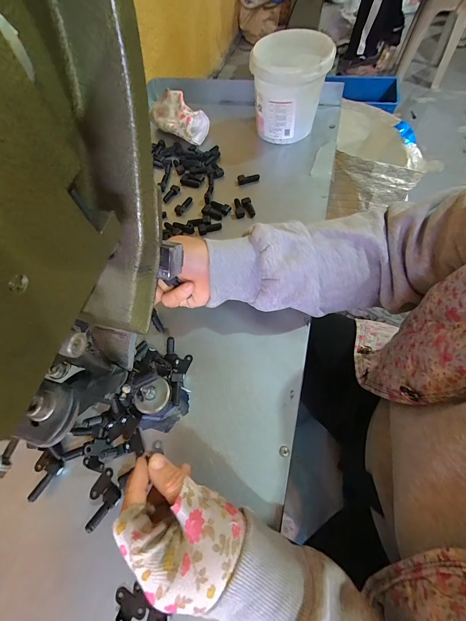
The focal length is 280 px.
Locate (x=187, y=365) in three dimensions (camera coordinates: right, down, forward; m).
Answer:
(-0.055, 0.063, 0.334)

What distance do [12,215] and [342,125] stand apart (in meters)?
0.982

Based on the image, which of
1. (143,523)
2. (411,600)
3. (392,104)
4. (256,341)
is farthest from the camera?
(392,104)

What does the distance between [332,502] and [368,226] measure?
49.6cm

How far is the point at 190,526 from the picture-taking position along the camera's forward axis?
0.210 m

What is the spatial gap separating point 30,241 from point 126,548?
21.4cm

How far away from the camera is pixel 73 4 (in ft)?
0.308

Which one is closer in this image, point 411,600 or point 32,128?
point 32,128

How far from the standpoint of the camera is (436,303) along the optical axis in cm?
26.4

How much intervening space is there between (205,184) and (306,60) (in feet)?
0.870

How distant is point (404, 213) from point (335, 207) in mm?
473

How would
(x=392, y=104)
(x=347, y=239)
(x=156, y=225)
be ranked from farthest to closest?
(x=392, y=104) → (x=347, y=239) → (x=156, y=225)

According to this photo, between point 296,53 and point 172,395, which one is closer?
point 172,395

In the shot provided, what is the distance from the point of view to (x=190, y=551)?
0.662ft

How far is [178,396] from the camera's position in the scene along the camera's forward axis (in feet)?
1.023

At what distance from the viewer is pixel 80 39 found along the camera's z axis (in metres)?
0.101

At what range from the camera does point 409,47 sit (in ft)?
6.075

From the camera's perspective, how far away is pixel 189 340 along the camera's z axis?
1.134 feet

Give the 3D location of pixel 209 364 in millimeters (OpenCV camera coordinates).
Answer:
(-29, 62, 334)

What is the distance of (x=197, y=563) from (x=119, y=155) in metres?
0.254

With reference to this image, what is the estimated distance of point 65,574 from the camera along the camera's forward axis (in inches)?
10.33

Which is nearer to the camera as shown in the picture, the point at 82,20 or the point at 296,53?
the point at 82,20

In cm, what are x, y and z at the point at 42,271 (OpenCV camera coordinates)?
(-6.4, -1.3, 8.9)
